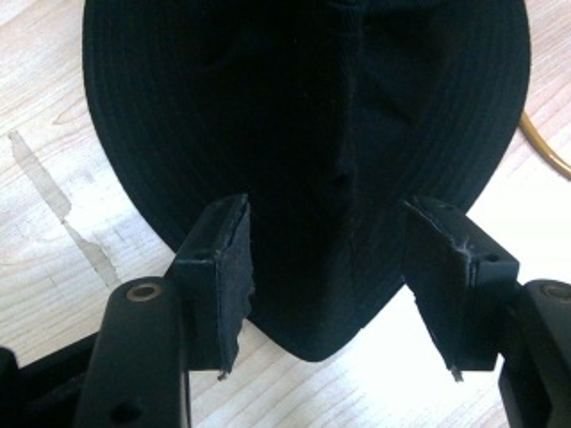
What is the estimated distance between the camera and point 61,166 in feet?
0.694

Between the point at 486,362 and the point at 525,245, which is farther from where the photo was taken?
the point at 525,245

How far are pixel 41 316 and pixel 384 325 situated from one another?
178 millimetres

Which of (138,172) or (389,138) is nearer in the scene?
(389,138)

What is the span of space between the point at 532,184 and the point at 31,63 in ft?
0.949

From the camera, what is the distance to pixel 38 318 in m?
0.201

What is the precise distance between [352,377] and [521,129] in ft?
0.544

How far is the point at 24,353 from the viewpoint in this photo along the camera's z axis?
0.199 m

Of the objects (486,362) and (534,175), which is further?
(534,175)

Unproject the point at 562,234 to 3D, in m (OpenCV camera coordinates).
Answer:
(0.153, 0.011, 0.208)

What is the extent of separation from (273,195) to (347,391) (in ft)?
0.353

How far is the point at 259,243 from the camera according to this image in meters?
0.184

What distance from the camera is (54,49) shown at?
221mm

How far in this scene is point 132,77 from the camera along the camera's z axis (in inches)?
8.01

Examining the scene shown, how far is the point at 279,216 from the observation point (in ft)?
0.600

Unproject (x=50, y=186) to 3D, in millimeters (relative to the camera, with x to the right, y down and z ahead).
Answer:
(-126, -15, 210)

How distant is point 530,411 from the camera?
6.3cm
